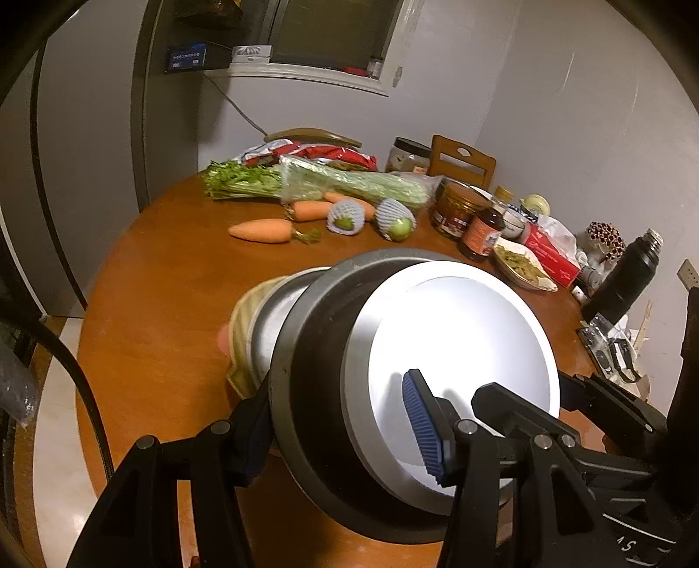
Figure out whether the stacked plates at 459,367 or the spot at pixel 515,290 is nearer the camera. The stacked plates at 459,367
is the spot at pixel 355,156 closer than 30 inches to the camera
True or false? True
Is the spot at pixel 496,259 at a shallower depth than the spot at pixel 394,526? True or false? False
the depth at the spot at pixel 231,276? 11.4 inches
